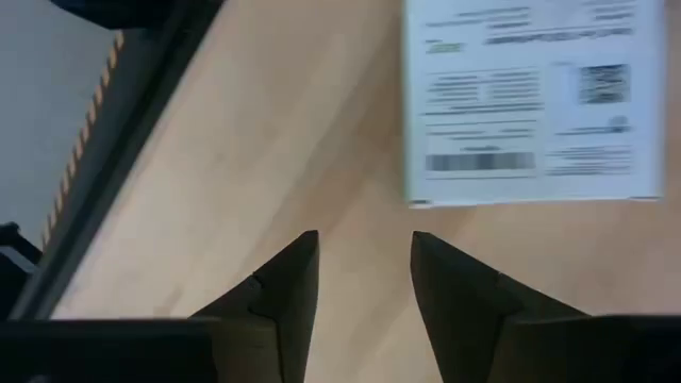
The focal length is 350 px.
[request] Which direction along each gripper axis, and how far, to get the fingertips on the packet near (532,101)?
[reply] 5.6 cm to the right, 4.3 cm up, 2.7 cm forward
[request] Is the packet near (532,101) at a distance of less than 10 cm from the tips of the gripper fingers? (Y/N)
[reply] Y
